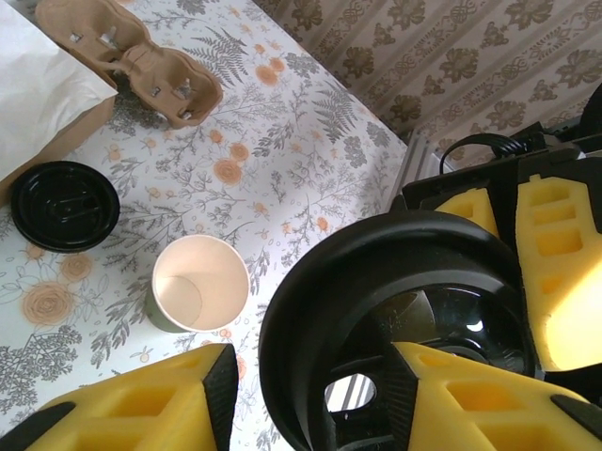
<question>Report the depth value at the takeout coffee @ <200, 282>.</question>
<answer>41.2 cm</answer>
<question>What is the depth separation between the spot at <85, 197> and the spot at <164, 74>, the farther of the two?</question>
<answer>11.7 cm</answer>
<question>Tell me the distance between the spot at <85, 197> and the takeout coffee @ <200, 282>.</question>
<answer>14.9 cm</answer>
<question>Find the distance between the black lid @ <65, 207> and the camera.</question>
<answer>36.3 cm</answer>
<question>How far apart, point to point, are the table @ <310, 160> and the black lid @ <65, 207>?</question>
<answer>35.9 cm</answer>
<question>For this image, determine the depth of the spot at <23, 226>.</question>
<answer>32.6 cm</answer>
